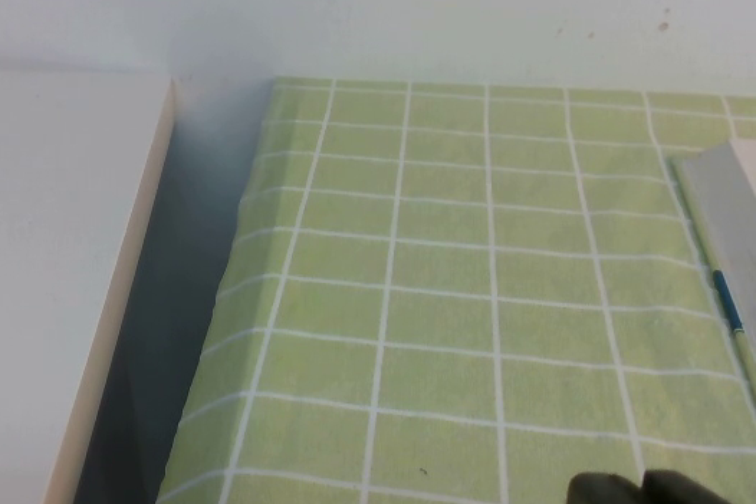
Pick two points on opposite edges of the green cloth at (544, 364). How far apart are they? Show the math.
Actual span ~ 21.0 cm
Opposite edges: (200, 364), (738, 364)
Span in pixels = 738 - 200 = 538 px
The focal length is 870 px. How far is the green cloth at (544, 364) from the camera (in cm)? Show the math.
Depth = focal length * actual span / span in pixels = 870 * 21.0 / 538 = 34.0 cm
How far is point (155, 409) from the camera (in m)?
0.723
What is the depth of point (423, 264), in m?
0.390
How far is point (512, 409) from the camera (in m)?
0.322
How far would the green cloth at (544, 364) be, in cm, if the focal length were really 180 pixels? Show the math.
Depth = focal length * actual span / span in pixels = 180 * 21.0 / 538 = 7.0 cm
